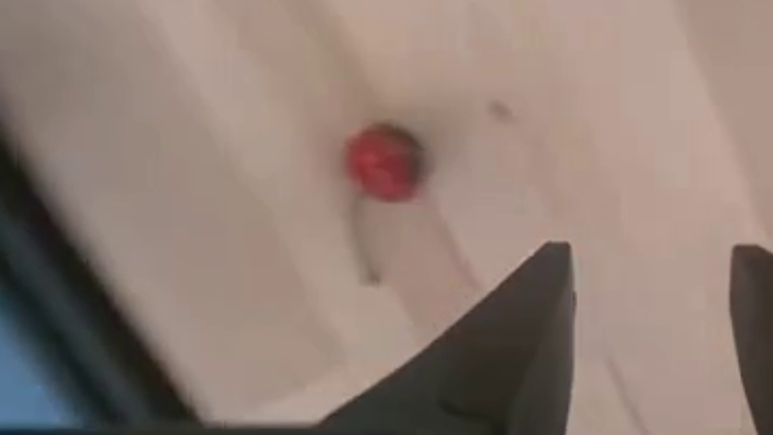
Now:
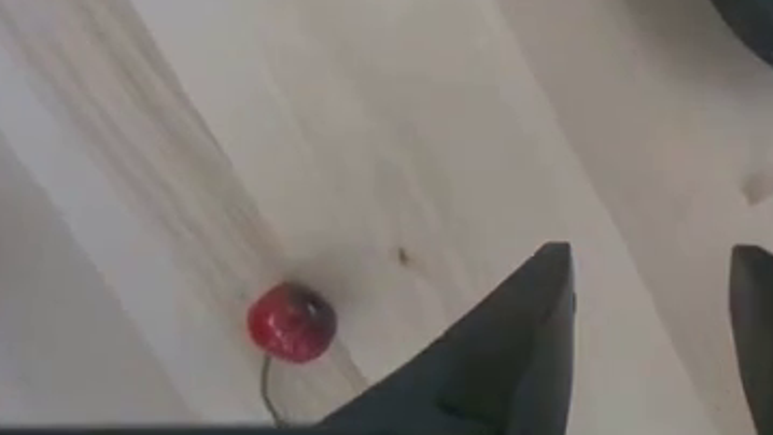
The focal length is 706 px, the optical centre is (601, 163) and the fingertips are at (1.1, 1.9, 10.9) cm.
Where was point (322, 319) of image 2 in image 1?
[415, 161]
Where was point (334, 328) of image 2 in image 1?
[427, 170]
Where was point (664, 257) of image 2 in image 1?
[761, 136]
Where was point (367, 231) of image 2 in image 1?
[464, 78]
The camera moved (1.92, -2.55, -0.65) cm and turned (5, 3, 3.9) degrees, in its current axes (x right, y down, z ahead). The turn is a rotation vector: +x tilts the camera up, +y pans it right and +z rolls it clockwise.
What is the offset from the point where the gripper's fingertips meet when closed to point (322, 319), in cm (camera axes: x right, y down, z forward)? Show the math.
In image 1: (415, 161)
Lens distortion: small
With the camera's turn undone = (415, 161) rotated by (-5, -3, -3.9) degrees = (376, 237)
Disparity in y = 237 − 319 = -82 px
Pixels from centre = 237 − 163 = 74 px
Depth = (focal length × move down − pixels from centre × move ahead) ÷ disparity = (706 × (-2.55) − 74 × (-0.65)) ÷ (-82) = (-1800.3 − (-48.1)) ÷ (-82) = -1752.2 ÷ (-82) = 21.4 cm
Right of the camera = (x − centre x) × depth ÷ focal length = (322 − 601) × 21.4 ÷ 706 = -8.5 cm
Down from the camera = (y − centre y) × depth ÷ focal length = (319 − 163) × 21.4 ÷ 706 = 4.7 cm
From the fingertips = (right, down, depth) − fingertips = (-8.5, 4.7, 21.4) − (1.1, 1.9, 10.9) = (-9.6, 2.8, 10.5) cm
Between the fingers? no
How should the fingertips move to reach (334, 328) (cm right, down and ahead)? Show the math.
In image 1: (427, 170)
Lens distortion: small
With the camera's turn undone = (427, 170) rotated by (-5, -3, -3.9) degrees = (389, 246)
Disparity in y = 246 − 328 = -82 px
Pixels from centre = 246 − 163 = 83 px
Depth = (focal length × move down − pixels from centre × move ahead) ÷ disparity = (706 × (-2.55) − 83 × (-0.65)) ÷ (-82) = (-1800.3 − (-53.95)) ÷ (-82) = -1746.35 ÷ (-82) = 21.3 cm
Right of the camera = (x − centre x) × depth ÷ focal length = (334 − 601) × 21.3 ÷ 706 = -8.1 cm
Down from the camera = (y − centre y) × depth ÷ focal length = (328 − 163) × 21.3 ÷ 706 = 5.0 cm
From the fingertips = (right, down, depth) − fingertips = (-8.1, 5.0, 21.3) − (1.1, 1.9, 10.9) = (-9.2, 3.1, 10.4) cm
Between the fingers? no
